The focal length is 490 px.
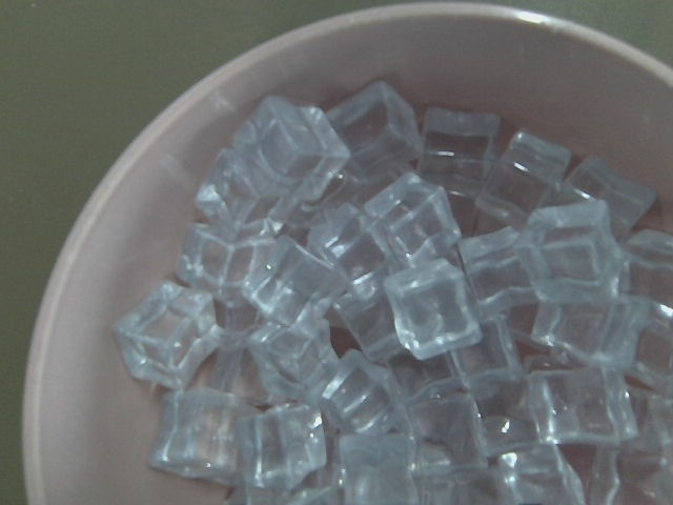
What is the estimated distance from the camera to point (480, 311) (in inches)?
6.30

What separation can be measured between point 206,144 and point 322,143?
3.3 centimetres

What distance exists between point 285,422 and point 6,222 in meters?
0.156

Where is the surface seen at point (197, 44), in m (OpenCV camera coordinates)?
(-0.064, -0.094, 0.221)

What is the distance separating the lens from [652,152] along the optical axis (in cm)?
13.3

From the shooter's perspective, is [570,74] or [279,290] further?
[279,290]

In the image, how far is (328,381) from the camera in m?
0.167

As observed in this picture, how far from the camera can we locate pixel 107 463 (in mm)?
140

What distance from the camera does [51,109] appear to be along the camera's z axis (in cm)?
21.9

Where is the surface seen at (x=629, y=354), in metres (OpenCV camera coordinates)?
(0.089, 0.032, 0.148)

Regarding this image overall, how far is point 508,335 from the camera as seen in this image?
16.0 centimetres

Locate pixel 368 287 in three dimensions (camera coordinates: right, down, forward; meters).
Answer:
(0.010, 0.012, 0.160)

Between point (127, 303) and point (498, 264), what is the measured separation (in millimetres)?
114

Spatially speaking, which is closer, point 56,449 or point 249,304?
point 56,449

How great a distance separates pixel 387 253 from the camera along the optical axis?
0.160 meters

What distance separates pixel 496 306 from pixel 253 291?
79mm

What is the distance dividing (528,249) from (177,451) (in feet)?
0.420

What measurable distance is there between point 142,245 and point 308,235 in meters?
0.050

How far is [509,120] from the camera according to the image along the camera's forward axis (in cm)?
15.3

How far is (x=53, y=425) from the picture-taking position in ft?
0.408
